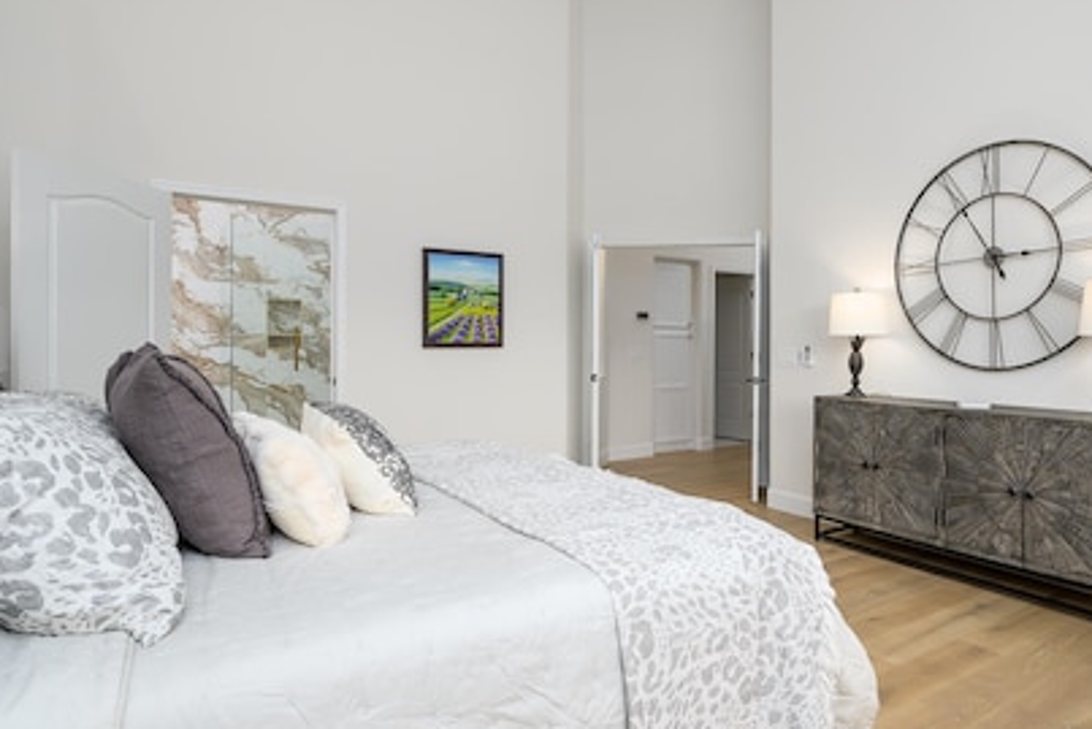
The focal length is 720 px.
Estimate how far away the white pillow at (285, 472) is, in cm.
161.9
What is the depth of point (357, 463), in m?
1.875
